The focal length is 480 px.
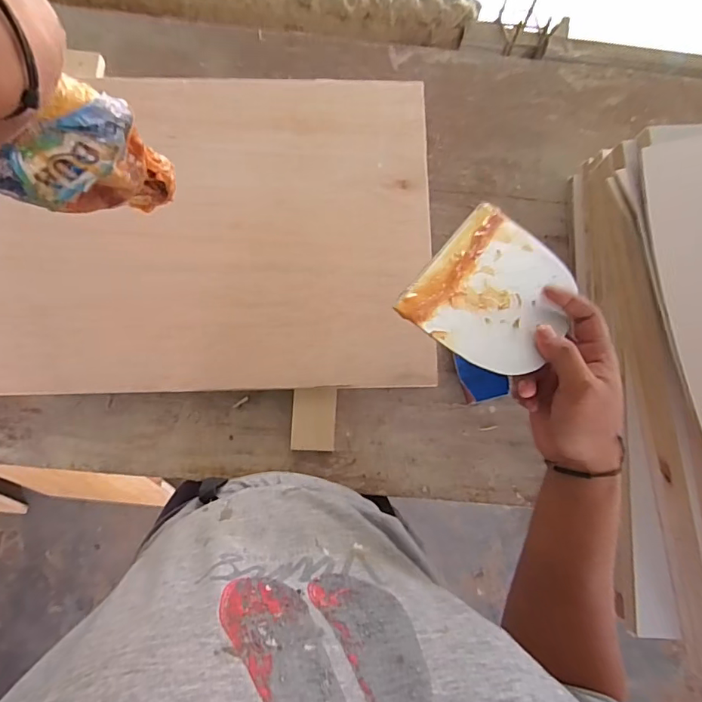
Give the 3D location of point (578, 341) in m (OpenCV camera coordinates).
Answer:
(0.181, -0.007, 0.382)

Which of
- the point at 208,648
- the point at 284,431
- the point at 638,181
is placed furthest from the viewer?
the point at 284,431

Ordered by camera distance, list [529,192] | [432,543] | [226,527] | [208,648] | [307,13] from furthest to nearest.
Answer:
[432,543] → [307,13] → [529,192] → [226,527] → [208,648]

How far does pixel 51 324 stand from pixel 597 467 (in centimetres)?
57.9

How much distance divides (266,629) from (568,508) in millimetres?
258

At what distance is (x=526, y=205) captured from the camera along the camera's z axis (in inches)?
25.03

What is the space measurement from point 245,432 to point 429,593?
0.33 m

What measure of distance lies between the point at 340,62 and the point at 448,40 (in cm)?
46.6

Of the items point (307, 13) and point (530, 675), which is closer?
point (530, 675)

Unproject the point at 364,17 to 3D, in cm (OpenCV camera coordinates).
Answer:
(2.6, -65.4, 94.4)

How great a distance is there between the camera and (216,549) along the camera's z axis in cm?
31.4

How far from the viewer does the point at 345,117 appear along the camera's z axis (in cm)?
60.1

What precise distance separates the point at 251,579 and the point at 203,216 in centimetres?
44.9

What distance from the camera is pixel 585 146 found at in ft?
2.18

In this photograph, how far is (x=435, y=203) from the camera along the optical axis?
0.63m

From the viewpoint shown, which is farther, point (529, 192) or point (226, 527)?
point (529, 192)

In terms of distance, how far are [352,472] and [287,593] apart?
295 millimetres

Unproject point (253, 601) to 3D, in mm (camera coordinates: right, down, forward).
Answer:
(-53, 137, 262)

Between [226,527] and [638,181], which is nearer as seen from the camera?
[226,527]

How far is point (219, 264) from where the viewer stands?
23.38 inches

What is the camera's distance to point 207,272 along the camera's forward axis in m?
0.59

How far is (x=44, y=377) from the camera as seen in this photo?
54.4 centimetres

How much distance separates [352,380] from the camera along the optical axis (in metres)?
0.56
